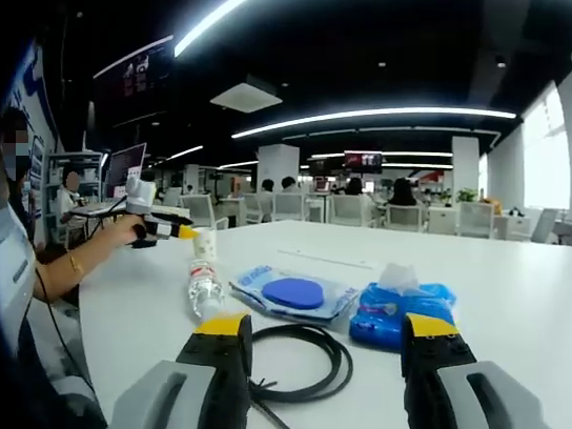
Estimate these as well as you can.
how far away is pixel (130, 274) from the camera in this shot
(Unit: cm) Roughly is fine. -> Pixel (130, 274) sits about 43 centimetres away.
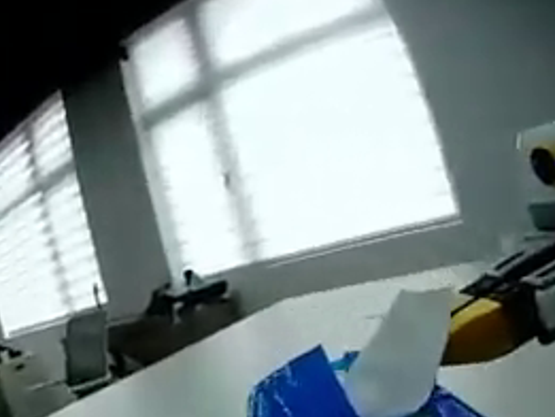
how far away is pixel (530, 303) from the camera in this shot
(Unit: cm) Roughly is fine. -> Pixel (530, 303) sits about 22 centimetres away.
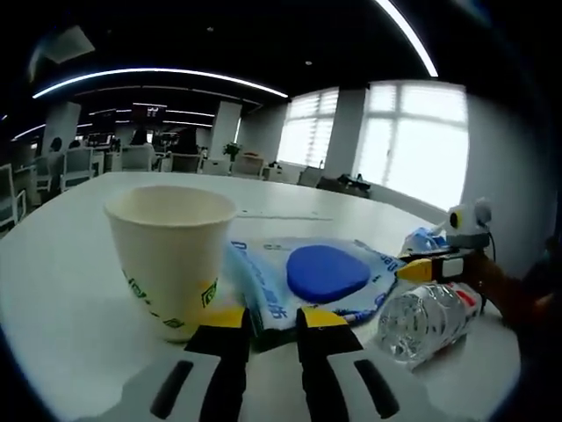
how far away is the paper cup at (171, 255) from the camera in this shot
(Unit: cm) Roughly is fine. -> The paper cup at (171, 255) sits about 6 centimetres away.
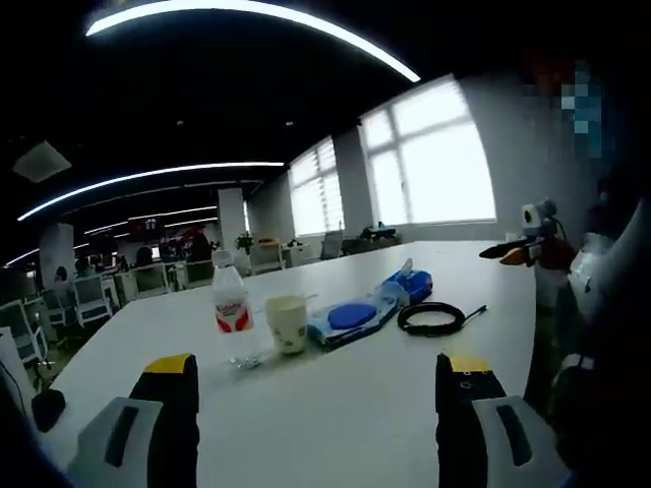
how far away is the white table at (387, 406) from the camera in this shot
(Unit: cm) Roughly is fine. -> The white table at (387, 406) sits about 18 centimetres away.
